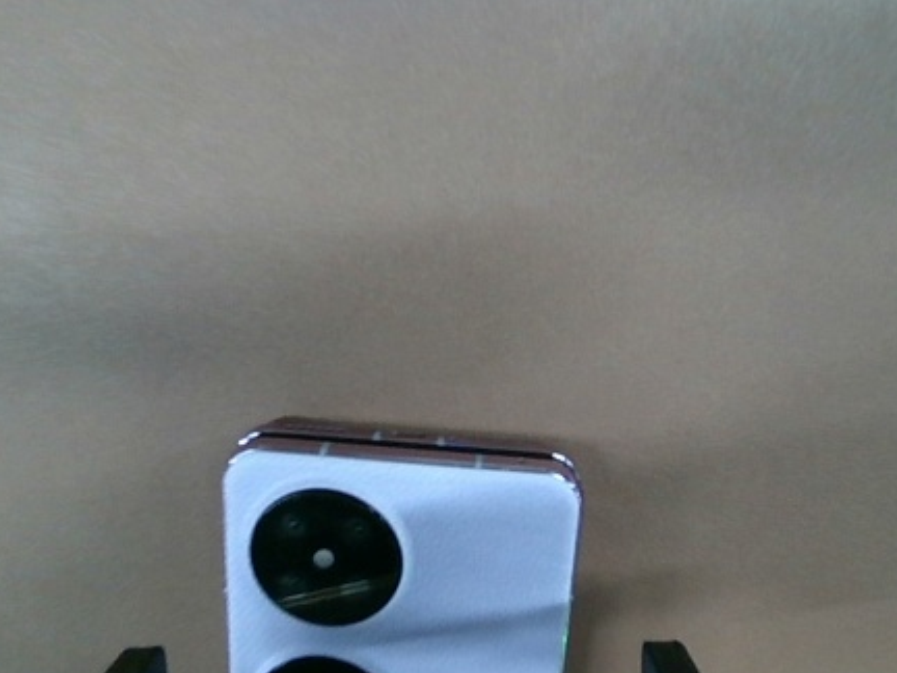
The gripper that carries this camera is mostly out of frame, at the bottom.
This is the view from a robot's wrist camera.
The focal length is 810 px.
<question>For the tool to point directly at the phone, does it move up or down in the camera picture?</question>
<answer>up</answer>
